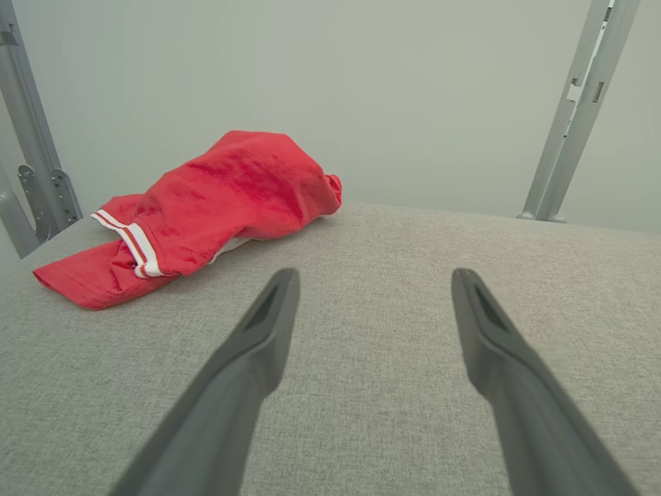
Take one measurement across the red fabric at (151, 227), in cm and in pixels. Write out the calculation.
Actual size: about 23.8 cm
Edge pixels: (36, 276), (313, 160)
Size in the image = sqrt((313 - 36)^2 + (276 - 160)^2) = 300 px
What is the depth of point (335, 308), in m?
0.288
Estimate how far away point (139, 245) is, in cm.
29.9
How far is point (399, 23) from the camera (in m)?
0.617
